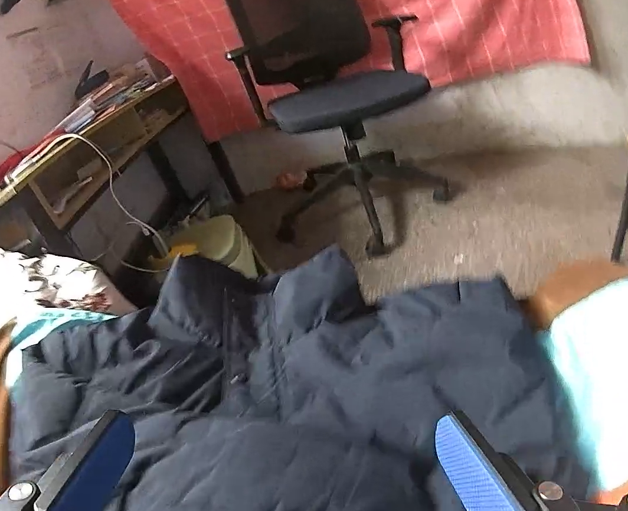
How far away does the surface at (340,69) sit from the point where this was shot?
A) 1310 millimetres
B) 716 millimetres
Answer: A) 1310 millimetres
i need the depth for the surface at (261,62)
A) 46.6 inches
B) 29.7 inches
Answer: A) 46.6 inches
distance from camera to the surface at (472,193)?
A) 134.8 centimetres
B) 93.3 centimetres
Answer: A) 134.8 centimetres
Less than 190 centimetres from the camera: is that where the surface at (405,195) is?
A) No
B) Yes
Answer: B) Yes
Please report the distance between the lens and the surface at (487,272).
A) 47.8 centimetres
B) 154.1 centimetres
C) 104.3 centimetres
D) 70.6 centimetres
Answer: C) 104.3 centimetres
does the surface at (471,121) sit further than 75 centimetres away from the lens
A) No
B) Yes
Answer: B) Yes
